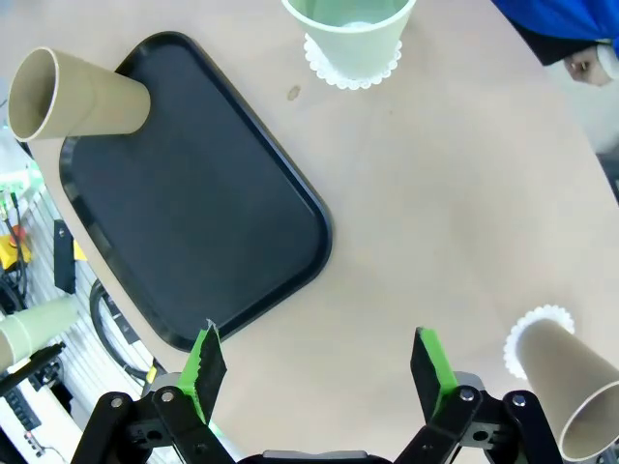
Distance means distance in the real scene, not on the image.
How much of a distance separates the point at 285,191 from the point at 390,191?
0.341 ft

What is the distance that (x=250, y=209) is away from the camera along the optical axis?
360 mm

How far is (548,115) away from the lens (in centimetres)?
29.2

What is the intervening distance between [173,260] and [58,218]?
419 mm

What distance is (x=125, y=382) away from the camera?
633mm

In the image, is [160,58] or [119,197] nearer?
[160,58]

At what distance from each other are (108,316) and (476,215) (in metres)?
0.655

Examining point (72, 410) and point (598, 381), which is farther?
point (72, 410)

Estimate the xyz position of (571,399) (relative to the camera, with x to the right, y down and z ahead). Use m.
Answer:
(0.207, 0.128, 0.208)

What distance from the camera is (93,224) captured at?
1.305 feet

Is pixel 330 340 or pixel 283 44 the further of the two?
pixel 330 340

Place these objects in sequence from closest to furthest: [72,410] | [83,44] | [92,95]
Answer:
[92,95]
[83,44]
[72,410]

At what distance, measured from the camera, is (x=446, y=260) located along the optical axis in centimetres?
34.1

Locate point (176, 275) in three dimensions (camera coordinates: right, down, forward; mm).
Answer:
(-163, 40, 392)

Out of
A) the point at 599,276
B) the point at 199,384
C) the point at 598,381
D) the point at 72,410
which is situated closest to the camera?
the point at 199,384

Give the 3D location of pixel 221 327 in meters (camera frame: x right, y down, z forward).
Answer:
(-0.110, 0.101, 0.394)

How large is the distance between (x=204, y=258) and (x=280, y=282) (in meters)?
0.092

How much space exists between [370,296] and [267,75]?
0.833 ft

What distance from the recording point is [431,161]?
1.066 ft

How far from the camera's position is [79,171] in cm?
39.0

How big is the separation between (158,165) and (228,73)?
0.428 ft

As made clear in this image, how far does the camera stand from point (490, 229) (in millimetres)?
328

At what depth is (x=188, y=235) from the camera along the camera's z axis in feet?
1.243
